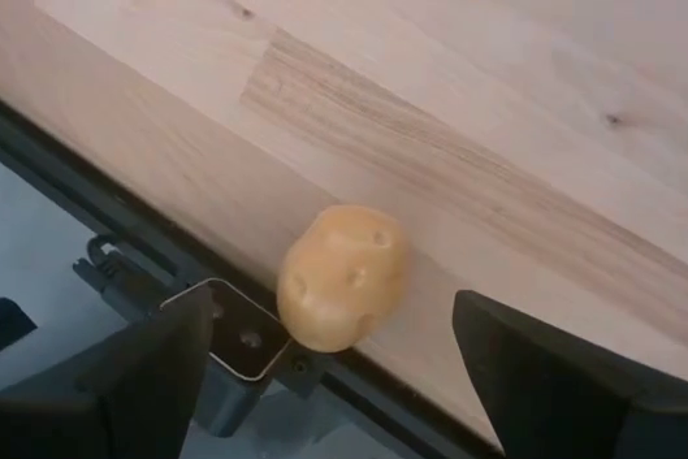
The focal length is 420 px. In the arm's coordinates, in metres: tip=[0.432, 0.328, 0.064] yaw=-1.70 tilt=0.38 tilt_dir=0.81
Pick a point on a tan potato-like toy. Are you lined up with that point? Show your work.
Tan potato-like toy: pixel (344, 275)
Where the gripper would land: (364, 272)
Gap right in the image ~ -0.007 m
Gap up in the image ~ -0.002 m
Image right, in the arm's axes = (cos(yaw), sin(yaw)) = (cos(-1.70), sin(-1.70)) = (-0.129, -0.992)
Image up, in the arm's axes = (-sin(yaw), cos(yaw)) = (0.992, -0.129)
Move = gap right * image right + gap up * image up = -0.007 * (-0.129, -0.992) + (-0.002) * (0.992, -0.129) = (-0.001, 0.007) m
New position = tip + move = (0.432, 0.328) + (-0.001, 0.007) = (0.431, 0.335) m
Length of the move = sqrt((-0.001)**2 + 0.007**2) = 0.007 m
Lined up (within 0.02 m)? 0.007 < 0.02, so yes
